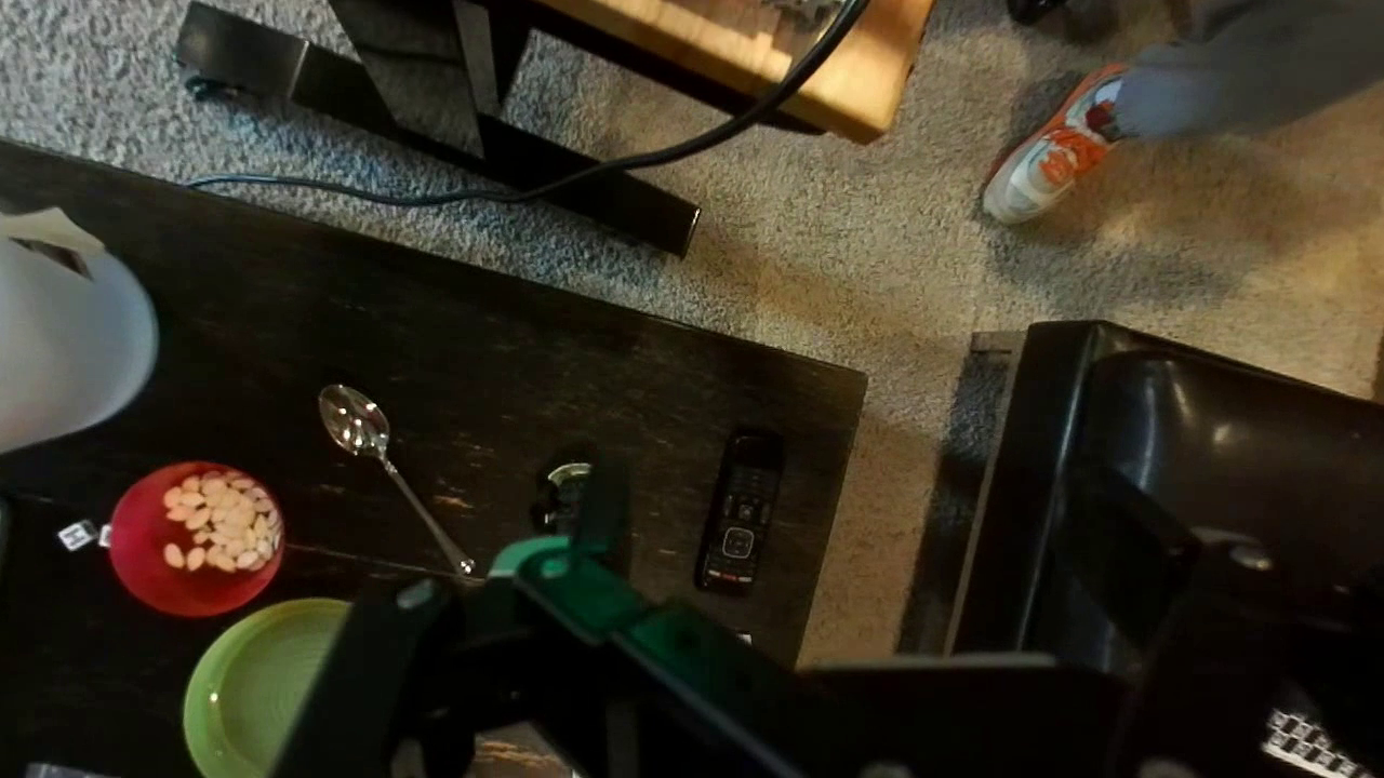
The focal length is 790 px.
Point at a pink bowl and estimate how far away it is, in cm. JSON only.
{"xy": [142, 551], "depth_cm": 62.6}
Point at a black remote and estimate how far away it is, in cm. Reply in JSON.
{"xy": [741, 512], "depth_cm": 71.5}
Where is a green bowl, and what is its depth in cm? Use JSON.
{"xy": [254, 682], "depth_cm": 66.0}
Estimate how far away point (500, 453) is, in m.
0.690
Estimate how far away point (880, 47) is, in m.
0.459
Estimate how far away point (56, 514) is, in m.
0.628
